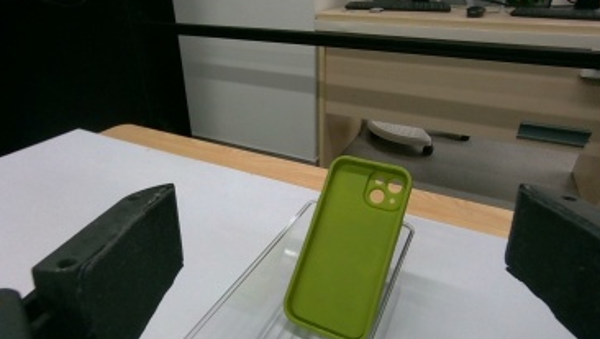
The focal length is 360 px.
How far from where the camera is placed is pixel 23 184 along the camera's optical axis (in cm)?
51.9

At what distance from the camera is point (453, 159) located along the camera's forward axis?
6.125ft

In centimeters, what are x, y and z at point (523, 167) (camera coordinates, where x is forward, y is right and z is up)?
(178.1, 114.9, 0.9)

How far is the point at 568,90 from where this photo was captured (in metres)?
1.134

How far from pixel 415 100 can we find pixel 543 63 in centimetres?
54.7

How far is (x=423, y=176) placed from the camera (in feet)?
5.667

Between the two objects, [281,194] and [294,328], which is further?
[281,194]

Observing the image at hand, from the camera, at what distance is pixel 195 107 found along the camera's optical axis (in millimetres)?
1930

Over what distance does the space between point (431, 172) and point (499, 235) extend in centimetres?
139.8

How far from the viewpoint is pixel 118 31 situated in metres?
1.488

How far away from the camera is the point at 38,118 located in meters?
1.315

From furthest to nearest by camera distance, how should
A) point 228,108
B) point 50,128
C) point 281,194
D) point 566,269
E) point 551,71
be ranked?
1. point 228,108
2. point 50,128
3. point 551,71
4. point 281,194
5. point 566,269

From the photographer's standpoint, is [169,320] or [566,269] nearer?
[566,269]

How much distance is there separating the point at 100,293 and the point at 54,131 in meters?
1.598

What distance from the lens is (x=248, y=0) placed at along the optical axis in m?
1.474

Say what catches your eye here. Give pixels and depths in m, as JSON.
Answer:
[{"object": "phone case", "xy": [351, 249], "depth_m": 0.302}]

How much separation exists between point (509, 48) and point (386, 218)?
0.832m

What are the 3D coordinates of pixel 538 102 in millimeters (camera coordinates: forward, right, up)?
(1190, 818, 231)
